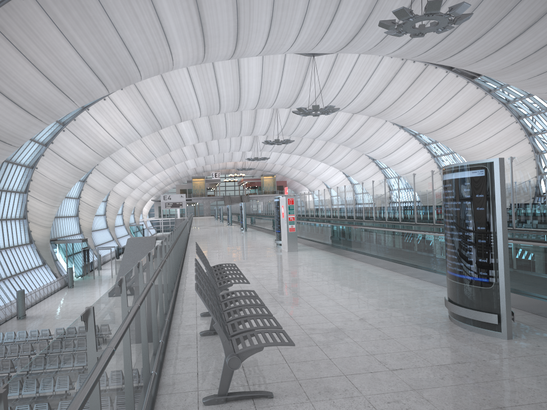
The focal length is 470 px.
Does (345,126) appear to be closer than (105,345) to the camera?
No

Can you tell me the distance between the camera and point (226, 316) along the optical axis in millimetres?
4598

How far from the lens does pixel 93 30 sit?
2297 cm

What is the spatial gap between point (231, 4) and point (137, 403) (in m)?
24.0

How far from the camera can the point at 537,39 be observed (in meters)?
28.9

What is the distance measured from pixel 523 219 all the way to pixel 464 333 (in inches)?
164

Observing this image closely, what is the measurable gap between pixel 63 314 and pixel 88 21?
19.0m

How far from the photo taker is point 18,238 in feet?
131

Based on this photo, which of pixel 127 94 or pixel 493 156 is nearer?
pixel 127 94

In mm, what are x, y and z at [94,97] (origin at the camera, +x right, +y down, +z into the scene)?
(-10825, -6521, 28700)

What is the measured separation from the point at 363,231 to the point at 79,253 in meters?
42.1

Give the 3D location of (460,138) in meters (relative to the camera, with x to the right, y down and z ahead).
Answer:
(19.66, -6.98, 49.74)

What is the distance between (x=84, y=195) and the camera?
59.4 metres

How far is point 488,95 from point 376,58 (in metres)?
11.8

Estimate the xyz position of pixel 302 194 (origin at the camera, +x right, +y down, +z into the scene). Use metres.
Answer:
(1.54, -0.56, 25.49)

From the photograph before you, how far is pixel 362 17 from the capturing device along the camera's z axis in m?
27.4

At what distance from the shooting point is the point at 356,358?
14.8 ft

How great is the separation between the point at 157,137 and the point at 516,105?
40126 mm

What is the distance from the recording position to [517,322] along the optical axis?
5556mm

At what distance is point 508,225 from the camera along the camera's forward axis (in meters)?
8.82

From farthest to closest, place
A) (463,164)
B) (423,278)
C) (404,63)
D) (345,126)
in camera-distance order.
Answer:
(345,126)
(404,63)
(423,278)
(463,164)

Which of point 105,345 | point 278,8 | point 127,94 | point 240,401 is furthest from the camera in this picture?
point 127,94

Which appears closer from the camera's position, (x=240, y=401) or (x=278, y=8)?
(x=240, y=401)
